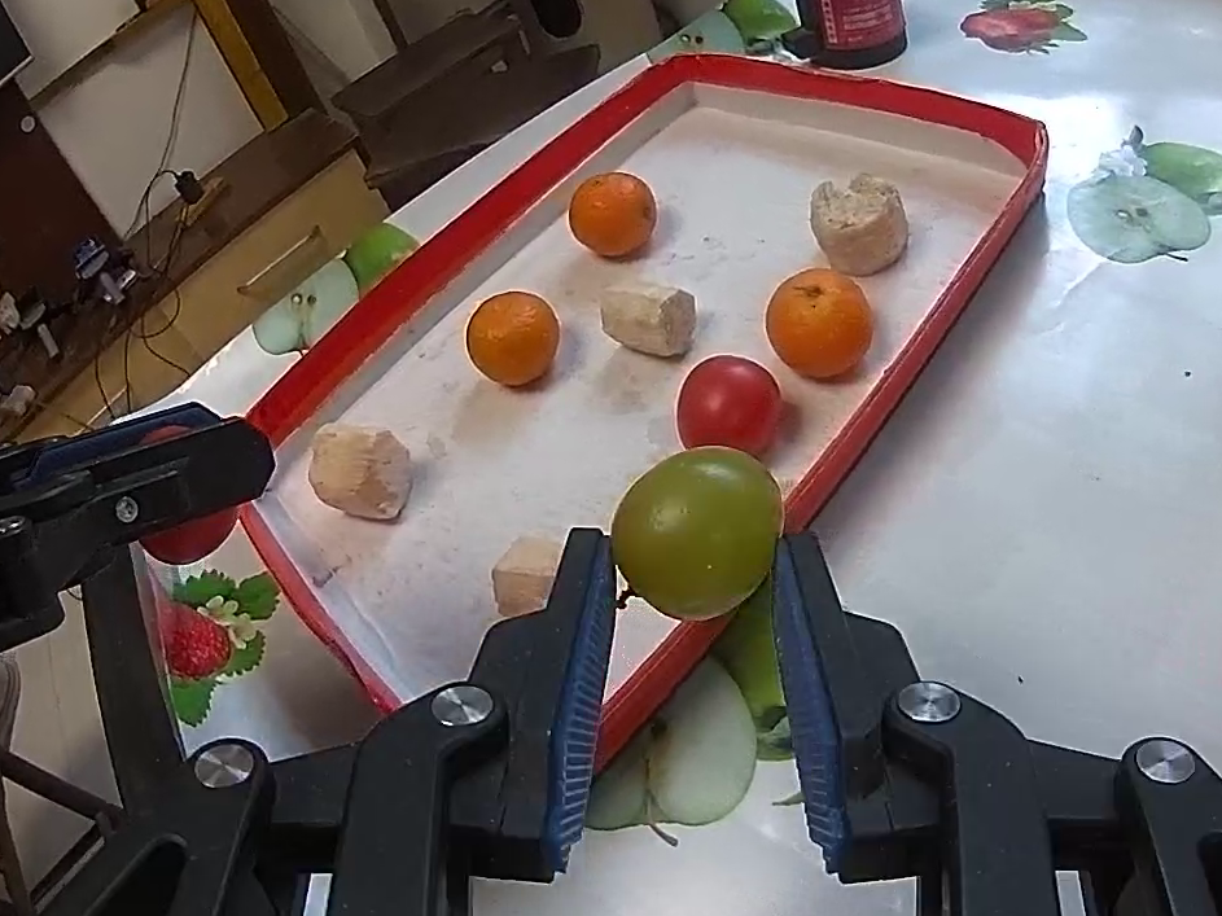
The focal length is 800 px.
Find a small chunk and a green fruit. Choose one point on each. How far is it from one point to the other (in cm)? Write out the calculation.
Small chunk: pixel (857, 224), depth ≈ 26.9 cm
Green fruit: pixel (699, 522), depth ≈ 11.6 cm
Gap across the image ≈ 8.9 cm
Depth gap = 26.9 − 11.6 = 15.3 cm
Total distance = √(gap across the image² + depth gap²) = √(8.9² + 15.3²) = 17.7 cm
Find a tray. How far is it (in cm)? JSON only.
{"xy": [734, 143], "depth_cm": 37.2}
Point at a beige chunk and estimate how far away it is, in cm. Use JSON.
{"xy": [359, 470], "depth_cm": 25.2}
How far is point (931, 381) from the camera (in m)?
0.249
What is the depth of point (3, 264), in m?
1.452
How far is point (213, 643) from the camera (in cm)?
23.6
